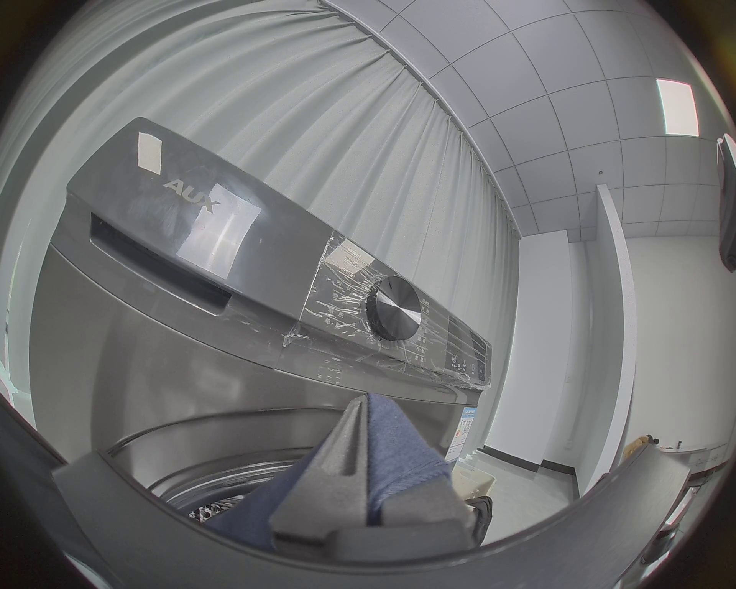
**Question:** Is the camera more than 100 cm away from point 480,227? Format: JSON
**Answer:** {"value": true}

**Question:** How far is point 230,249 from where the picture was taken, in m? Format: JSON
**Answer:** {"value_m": 0.110}

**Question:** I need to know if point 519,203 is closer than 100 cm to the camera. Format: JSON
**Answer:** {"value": false}

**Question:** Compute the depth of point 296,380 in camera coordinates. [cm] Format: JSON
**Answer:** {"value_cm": 14.0}

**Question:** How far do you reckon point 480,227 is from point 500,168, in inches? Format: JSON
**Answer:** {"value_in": 40.2}

